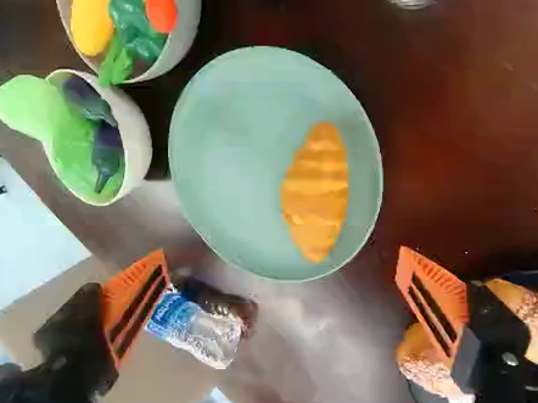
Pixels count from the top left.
(1) Is a left pan the correct fix for the smaller bowl at (133,128) being off-centre?
(A) yes
(B) no
Solution: (A) yes
(2) To move the smaller bowl at (133,128) off the picture by the shortest route, should it be slid right or left?
(A) right
(B) left
Solution: (B) left
